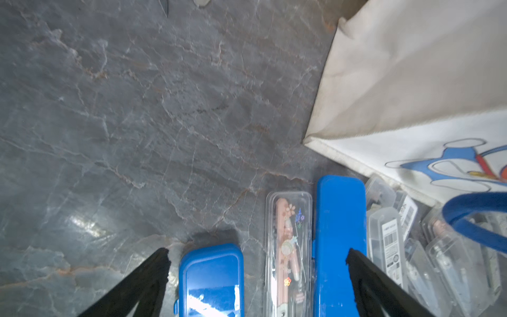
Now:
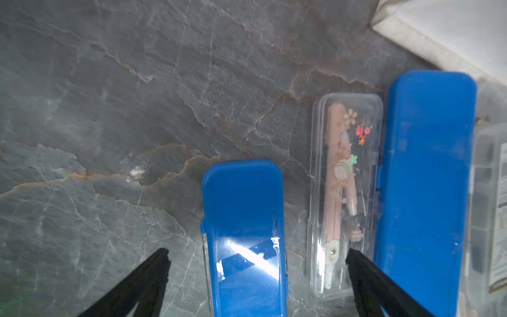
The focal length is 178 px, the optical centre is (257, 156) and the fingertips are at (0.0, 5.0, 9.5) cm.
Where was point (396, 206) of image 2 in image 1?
[325, 272]
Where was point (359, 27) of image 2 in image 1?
[295, 144]
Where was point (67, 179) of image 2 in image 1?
[49, 277]
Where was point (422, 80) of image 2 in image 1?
[334, 183]
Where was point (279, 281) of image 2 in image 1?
out of view
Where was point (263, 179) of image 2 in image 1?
[228, 261]
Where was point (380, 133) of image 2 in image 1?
[311, 217]
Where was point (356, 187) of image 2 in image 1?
[297, 259]
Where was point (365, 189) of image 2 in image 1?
[304, 258]
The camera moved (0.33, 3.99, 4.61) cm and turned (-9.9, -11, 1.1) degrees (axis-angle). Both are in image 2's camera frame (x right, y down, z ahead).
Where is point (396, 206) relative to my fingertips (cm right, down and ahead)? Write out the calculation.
Same point in image 1: (325, 272)
Lens distortion: small
Without the rotation = (325, 272) rotated by (9.9, 11, -1.1) degrees = (361, 239)
Disparity in x = 361 - 396 = -35 px
Pixels from centre = 361 - 257 = 104 px
Depth = (focal length · move right - pixels from centre · move ahead) / disparity = (178 · 0.33 - 104 · 4.61) / (-35) = (58.74 - 479.44) / (-35) = -420.7 / (-35) = 12.0 cm
Right of the camera ≈ 9.4 cm
Down from the camera ≈ 3.2 cm
Offset = (right, down, depth) - fingertips = (9.4, 3.2, 12.0) - (0.0, 5.0, 9.5) = (9.4, -1.8, 2.5) cm
If I closed now, would that point be between the fingertips? no
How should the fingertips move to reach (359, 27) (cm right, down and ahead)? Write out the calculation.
Same point in image 1: (295, 144)
Lens distortion: small
Without the rotation = (295, 144) rotated by (9.9, 11, -1.1) degrees = (334, 109)
Disparity in y = 109 - 27 = 82 px
Pixels from centre = 109 - 156 = -47 px
Depth = (focal length · move down - pixels from centre · move ahead) / disparity = (178 · 3.99 - (-47) · 4.61) / 82 = (710.22 - (-216.67)) / 82 = 926.89 / 82 = 11.3 cm
Right of the camera ≈ 6.5 cm
Down from the camera ≈ -7.7 cm
Offset = (right, down, depth) - fingertips = (6.5, -7.7, 11.3) - (0.0, 5.0, 9.5) = (6.5, -12.7, 1.8) cm
If I closed now, would that point be between the fingertips? no
